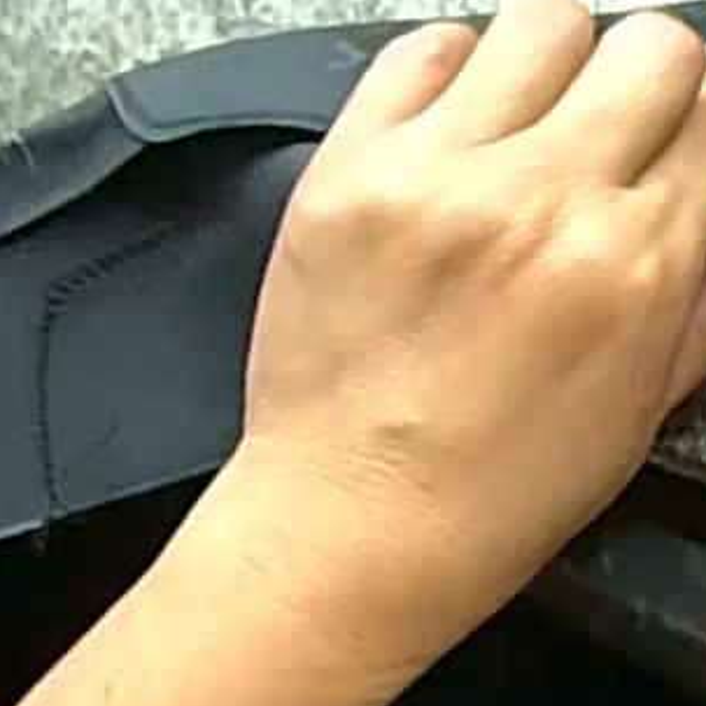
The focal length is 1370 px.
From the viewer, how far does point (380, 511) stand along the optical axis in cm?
24.7

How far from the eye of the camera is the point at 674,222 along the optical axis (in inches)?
9.79

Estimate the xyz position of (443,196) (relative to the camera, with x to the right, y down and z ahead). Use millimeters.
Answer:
(16, -28, 244)

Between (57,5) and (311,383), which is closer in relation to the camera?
(311,383)

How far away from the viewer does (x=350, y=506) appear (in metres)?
0.249

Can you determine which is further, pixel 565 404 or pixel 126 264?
pixel 126 264

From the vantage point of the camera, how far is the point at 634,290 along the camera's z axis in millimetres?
241

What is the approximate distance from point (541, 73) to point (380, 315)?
0.175 feet

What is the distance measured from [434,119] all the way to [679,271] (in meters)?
0.052

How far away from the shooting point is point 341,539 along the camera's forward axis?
247 millimetres

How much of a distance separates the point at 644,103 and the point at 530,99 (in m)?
0.021

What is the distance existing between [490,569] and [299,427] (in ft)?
0.147

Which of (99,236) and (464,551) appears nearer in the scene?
(464,551)

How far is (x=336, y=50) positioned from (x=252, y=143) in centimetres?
2.8

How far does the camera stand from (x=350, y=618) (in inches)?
9.73

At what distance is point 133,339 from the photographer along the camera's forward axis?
30.0 centimetres

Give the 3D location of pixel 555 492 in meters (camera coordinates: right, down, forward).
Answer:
(0.037, 0.026, 0.250)

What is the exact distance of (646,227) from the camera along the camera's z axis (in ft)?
0.806

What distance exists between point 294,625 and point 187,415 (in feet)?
0.227

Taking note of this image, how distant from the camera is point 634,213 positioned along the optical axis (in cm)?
24.6

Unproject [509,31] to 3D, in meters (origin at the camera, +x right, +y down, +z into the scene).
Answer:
(0.029, -0.060, 0.259)
